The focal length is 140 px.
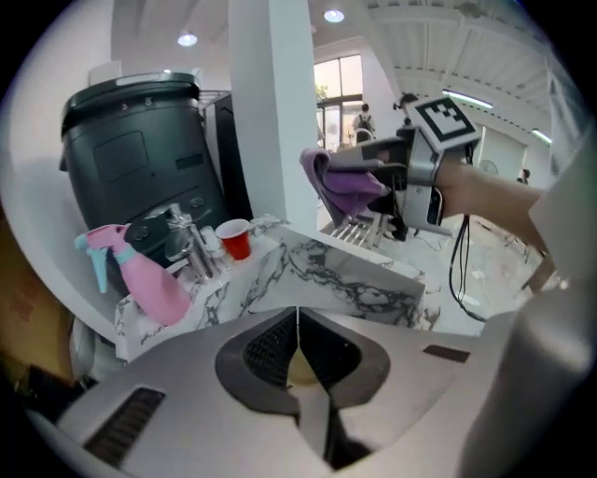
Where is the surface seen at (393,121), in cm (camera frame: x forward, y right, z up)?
(234.9, 224.6, 276.2)

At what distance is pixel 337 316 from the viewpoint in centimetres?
8.5

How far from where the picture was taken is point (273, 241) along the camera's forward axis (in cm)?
37.1

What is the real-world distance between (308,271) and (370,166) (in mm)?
296

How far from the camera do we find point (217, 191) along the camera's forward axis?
56.1 cm

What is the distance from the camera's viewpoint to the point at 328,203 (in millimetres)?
184

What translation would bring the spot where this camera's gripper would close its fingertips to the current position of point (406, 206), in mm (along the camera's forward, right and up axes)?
(21, 112, 90)

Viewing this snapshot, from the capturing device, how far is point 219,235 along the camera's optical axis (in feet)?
0.900

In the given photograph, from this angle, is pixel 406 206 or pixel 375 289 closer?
pixel 406 206

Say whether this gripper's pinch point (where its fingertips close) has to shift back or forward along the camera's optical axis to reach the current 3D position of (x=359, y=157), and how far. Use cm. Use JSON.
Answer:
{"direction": "forward", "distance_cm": 3.3}

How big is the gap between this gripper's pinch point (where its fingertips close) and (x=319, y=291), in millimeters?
286

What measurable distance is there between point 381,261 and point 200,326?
381 millimetres

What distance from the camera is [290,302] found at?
357 millimetres

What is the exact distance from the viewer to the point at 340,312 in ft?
1.056

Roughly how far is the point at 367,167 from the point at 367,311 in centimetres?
31.2

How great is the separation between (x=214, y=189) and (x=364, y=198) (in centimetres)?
59.2

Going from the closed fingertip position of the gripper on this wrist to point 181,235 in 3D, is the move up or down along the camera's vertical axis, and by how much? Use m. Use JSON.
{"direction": "up", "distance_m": 0.059}

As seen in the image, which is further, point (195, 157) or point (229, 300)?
point (195, 157)

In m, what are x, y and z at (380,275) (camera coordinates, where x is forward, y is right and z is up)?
(0.232, 0.151, -0.066)

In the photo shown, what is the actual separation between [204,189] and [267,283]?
0.442 metres

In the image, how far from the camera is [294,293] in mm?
382

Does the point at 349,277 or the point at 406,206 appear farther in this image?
the point at 349,277

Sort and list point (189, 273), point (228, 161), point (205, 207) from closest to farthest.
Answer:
point (189, 273) → point (205, 207) → point (228, 161)

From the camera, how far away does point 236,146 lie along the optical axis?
619 millimetres

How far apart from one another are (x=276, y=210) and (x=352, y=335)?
0.495m

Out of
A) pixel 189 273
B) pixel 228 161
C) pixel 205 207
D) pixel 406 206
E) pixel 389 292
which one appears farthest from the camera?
pixel 228 161

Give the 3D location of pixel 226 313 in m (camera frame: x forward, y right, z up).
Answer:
(0.285, -0.163, -0.169)
